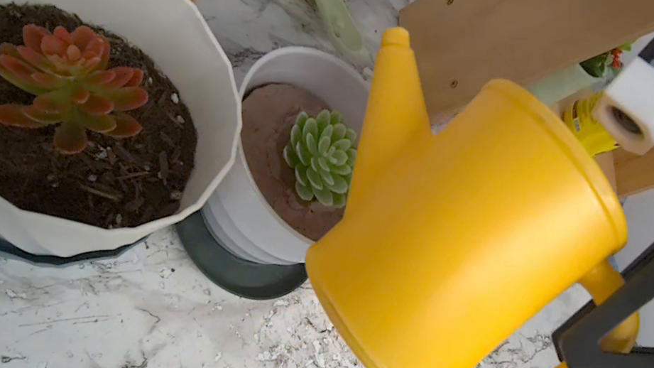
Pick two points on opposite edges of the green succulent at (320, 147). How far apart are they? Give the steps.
Physical span ≈ 6.0 cm
Edges: (309, 202), (329, 109)
Span in the image = √((329 - 309)² + (202 - 109)²) = 95 px
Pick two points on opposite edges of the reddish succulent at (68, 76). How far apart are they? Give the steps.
Physical span ≈ 5.8 cm
Edges: (67, 154), (69, 30)
Span in the image = √((69 - 67)² + (154 - 30)²) = 124 px
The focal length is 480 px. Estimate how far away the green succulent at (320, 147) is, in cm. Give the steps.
Depth = focal length × physical span / span in the image = 480 × 6.0 / 95 = 30.3 cm
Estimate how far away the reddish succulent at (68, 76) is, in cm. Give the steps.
Depth = focal length × physical span / span in the image = 480 × 5.8 / 124 = 22.5 cm
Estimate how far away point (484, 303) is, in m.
0.189
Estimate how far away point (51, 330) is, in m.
0.290
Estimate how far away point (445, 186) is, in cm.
19.1
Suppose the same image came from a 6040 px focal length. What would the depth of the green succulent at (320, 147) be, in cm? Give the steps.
Depth = focal length × physical span / span in the image = 6040 × 6.0 / 95 = 381.5 cm
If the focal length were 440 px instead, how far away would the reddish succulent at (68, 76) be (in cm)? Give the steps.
Depth = focal length × physical span / span in the image = 440 × 5.8 / 124 = 20.6 cm
